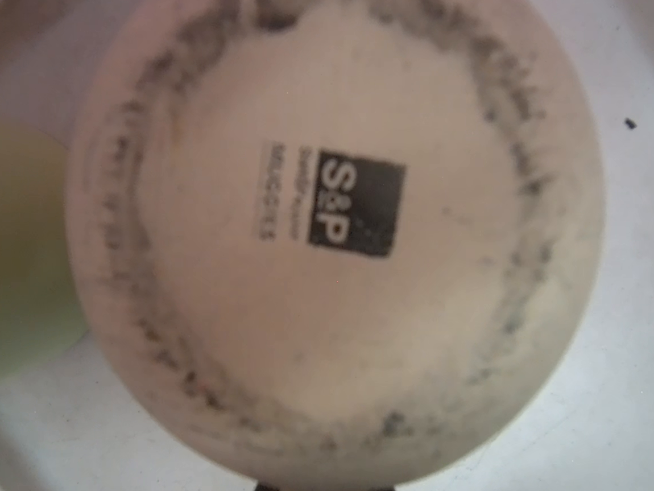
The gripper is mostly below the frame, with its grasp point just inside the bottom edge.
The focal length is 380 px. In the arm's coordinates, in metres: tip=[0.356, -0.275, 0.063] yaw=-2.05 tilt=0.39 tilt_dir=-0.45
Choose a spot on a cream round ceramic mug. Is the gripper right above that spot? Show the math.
Cream round ceramic mug: at (329, 128)
Going straight down, the gripper lands at: (320, 486)
Offset right in the picture ~ 0.001 m
Offset up in the picture ~ 0.069 m
Picture right, in the arm's axes = (cos(yaw), sin(yaw)) = (cos(-2.05), sin(-2.05)) = (-0.461, -0.887)
Picture up, in the arm's axes = (-sin(yaw), cos(yaw)) = (0.887, -0.461)
Move = offset right * picture right + offset up * picture up = 0.001 * (-0.461, -0.887) + 0.069 * (0.887, -0.461) = (0.061, -0.033) m
Target = tip + move = (0.356, -0.275) + (0.061, -0.033) = (0.417, -0.308) m
Length of the move = sqrt(0.061**2 + (-0.033)**2) = 0.069 m
Lined up (within 0.02 m)? 0.069 >= 0.02, so no
